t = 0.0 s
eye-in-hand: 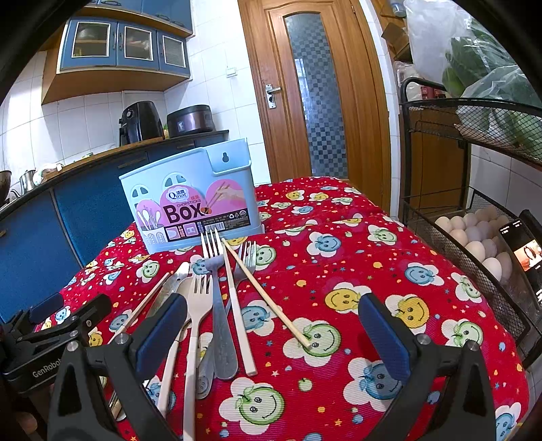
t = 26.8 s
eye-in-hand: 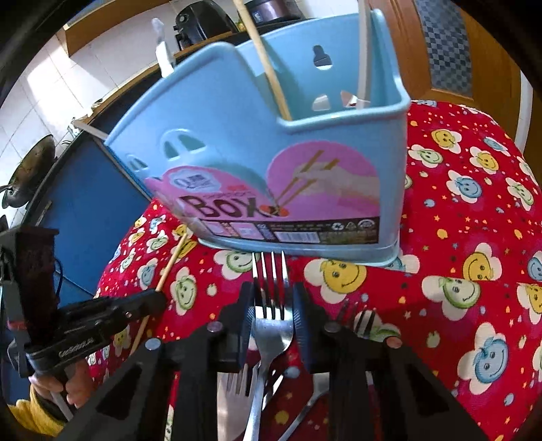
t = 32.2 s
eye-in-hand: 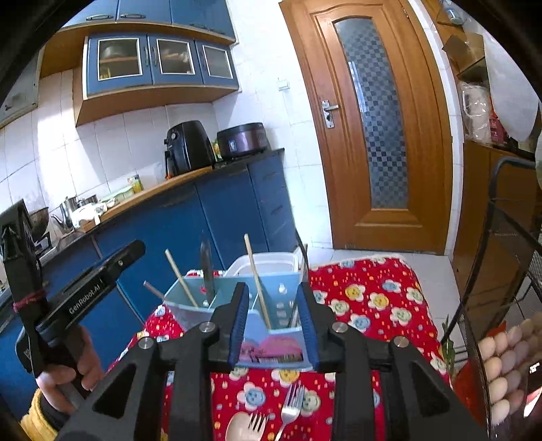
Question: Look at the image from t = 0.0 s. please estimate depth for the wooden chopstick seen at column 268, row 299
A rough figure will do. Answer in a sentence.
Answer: The wooden chopstick seen at column 268, row 299 sits 0.16 metres from the camera.

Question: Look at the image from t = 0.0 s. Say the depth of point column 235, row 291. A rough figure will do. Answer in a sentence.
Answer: The camera sees point column 235, row 291 at a depth of 0.18 metres.

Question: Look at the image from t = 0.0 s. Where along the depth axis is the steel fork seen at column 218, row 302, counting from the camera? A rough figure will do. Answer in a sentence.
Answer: Along the camera's viewing axis, the steel fork seen at column 218, row 302 is 0.18 metres out.

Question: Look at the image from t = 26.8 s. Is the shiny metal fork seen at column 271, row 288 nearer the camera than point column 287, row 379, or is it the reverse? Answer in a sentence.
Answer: Checking the shiny metal fork seen at column 271, row 288 against point column 287, row 379, the one with less depth is point column 287, row 379.

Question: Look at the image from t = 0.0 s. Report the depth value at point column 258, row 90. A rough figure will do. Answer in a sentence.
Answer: From the look of it, point column 258, row 90 is 1.15 metres from the camera.

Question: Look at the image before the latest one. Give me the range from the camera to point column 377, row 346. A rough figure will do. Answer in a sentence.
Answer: The camera sees point column 377, row 346 at a depth of 0.07 metres.

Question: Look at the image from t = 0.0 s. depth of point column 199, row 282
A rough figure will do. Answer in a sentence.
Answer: Measured from the camera, point column 199, row 282 is 0.20 metres away.

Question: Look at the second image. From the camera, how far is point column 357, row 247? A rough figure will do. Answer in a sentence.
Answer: The picture puts point column 357, row 247 at a depth of 0.11 metres.

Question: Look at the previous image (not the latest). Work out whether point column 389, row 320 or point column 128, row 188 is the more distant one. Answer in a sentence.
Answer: Of point column 389, row 320 and point column 128, row 188, the more distant from the viewpoint is point column 128, row 188.

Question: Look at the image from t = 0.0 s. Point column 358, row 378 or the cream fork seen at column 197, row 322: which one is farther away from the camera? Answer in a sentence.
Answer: Between the cream fork seen at column 197, row 322 and point column 358, row 378, the one that lies farther from the camera is the cream fork seen at column 197, row 322.

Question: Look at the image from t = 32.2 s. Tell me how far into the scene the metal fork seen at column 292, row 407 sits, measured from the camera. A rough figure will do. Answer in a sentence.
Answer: From the lens, the metal fork seen at column 292, row 407 is about 0.19 metres away.

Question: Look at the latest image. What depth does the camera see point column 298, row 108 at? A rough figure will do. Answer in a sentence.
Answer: Looking through the camera, point column 298, row 108 is about 1.15 metres away.

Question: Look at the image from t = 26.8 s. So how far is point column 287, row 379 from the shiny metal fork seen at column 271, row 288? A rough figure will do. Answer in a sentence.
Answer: The actual distance between point column 287, row 379 and the shiny metal fork seen at column 271, row 288 is close to 0.06 metres.

